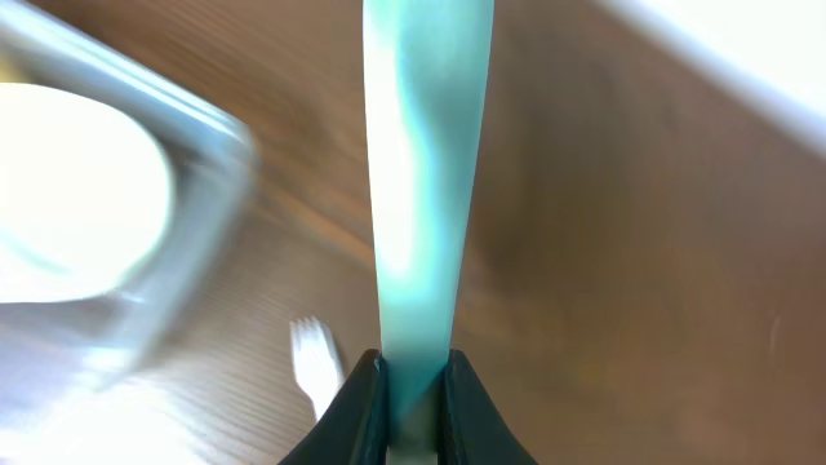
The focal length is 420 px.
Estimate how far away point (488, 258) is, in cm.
34.9
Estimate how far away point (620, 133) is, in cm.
39.1
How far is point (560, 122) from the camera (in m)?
0.380
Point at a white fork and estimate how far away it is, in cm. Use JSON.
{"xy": [316, 363], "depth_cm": 30.9}
